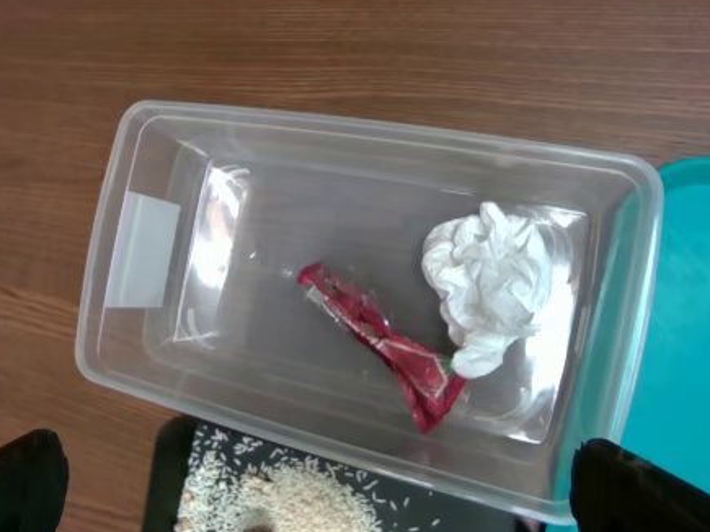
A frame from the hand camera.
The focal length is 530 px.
the surface at (x=395, y=12) depth	0.41 m
distance from camera to the surface at (x=676, y=10)	0.36 m
depth gap the surface at (x=198, y=239) vs the surface at (x=674, y=325)	0.08 m
lens-to-surface at (x=399, y=457) distance	0.33 m
range to the surface at (x=472, y=216)	0.35 m
depth of the surface at (x=513, y=482)	0.31 m
